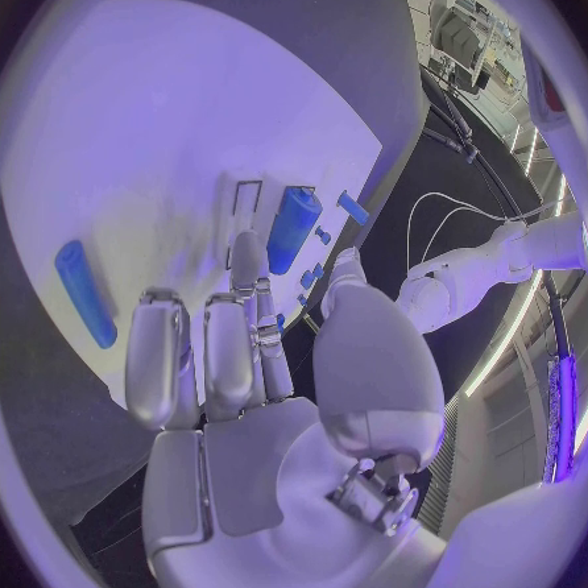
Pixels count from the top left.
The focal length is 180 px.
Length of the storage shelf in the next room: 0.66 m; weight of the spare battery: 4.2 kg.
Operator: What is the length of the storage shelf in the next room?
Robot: The storage shelf in the next room is 0.66 m long.
Operator: Quick one: depth of the spot at column 293, row 143 in cm? Leave out the unit.
Robot: 11.8
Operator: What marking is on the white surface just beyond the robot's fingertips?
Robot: a dark rectangular outline
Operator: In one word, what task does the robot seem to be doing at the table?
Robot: Manipulation
Operator: Depth of the blue cylinder at column 290, row 227 from the viewer in cm? Leave out the unit.
Robot: 13.5
Operator: What is the depth value of the spot at column 203, row 161 in cm? Leave out the unit.
Robot: 7.8
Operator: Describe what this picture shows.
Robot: A wide-angle view past a pale robotic hand shows several blue objects on a white table, with a white robot arm and cables to the right.
